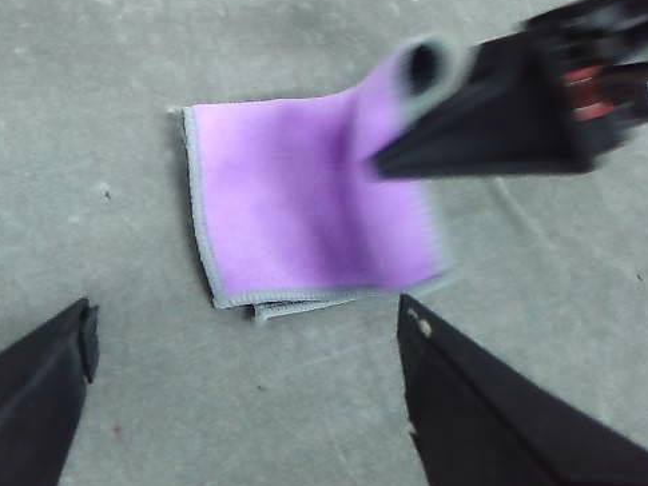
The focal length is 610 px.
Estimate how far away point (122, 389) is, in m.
0.27
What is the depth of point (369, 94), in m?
0.29
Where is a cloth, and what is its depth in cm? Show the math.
Position in the image: (301, 228)
Edge pixels: (311, 98), (352, 297)
Size in the image = √((352 - 311)² + (297 - 98)²) = 203 px
Physical size ≈ 11.9 cm
Depth = focal length · physical size / size in the image = 610 · 11.9 / 203 = 35.8 cm
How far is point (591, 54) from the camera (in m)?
0.23
